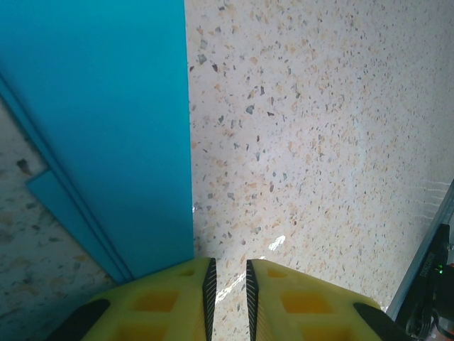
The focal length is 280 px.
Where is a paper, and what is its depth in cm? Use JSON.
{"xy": [107, 128], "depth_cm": 6.9}
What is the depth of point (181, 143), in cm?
8.4
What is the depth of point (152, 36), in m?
0.073
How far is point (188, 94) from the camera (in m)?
0.083
